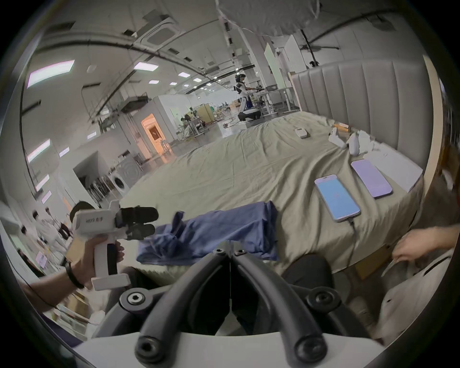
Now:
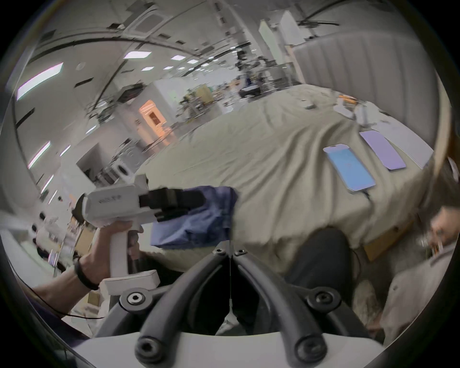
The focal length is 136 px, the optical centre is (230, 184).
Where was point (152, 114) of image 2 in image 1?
[152, 129]
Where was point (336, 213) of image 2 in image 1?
[319, 241]
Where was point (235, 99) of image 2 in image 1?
[234, 121]
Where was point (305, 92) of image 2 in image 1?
[302, 120]
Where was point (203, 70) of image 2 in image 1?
[206, 89]
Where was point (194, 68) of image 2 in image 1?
[198, 87]
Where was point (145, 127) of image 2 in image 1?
[145, 141]
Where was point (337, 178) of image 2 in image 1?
[324, 208]
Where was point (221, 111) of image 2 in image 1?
[220, 132]
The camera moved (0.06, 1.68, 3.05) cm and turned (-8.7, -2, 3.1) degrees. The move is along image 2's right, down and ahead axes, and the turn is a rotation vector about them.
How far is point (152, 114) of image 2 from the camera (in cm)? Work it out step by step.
Match in image 1: (152, 129)
Lens distortion: too large to triangulate
Estimated depth: about 605.2 cm
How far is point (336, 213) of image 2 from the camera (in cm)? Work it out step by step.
Match in image 1: (319, 241)
Lens distortion: too large to triangulate
Estimated depth: about 19.4 cm
